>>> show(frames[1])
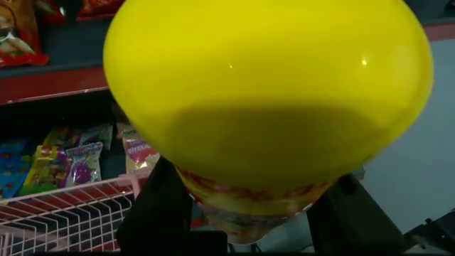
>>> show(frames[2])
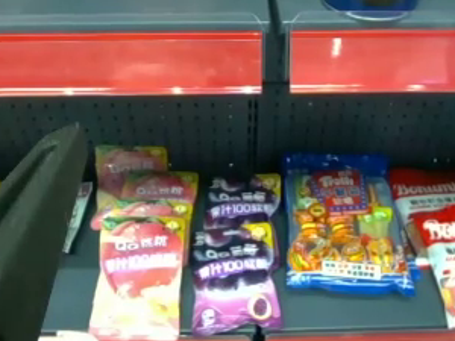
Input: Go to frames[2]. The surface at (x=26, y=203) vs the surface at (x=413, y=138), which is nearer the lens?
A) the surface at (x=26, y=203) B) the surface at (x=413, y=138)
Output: A) the surface at (x=26, y=203)
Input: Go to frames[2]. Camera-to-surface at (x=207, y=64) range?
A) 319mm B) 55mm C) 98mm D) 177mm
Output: A) 319mm
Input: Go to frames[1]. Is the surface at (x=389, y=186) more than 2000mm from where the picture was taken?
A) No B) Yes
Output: A) No
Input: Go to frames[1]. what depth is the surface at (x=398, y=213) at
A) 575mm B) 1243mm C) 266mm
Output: B) 1243mm
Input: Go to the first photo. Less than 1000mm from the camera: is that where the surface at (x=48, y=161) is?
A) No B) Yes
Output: B) Yes
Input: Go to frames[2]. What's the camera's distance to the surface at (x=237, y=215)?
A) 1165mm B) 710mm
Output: B) 710mm
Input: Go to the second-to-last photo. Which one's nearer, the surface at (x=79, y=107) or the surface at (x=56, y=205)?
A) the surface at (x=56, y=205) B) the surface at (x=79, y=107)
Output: A) the surface at (x=56, y=205)
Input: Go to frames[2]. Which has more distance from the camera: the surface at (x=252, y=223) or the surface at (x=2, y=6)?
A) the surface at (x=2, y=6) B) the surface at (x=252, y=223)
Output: B) the surface at (x=252, y=223)
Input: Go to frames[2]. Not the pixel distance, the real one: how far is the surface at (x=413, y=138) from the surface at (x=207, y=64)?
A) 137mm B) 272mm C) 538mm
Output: C) 538mm
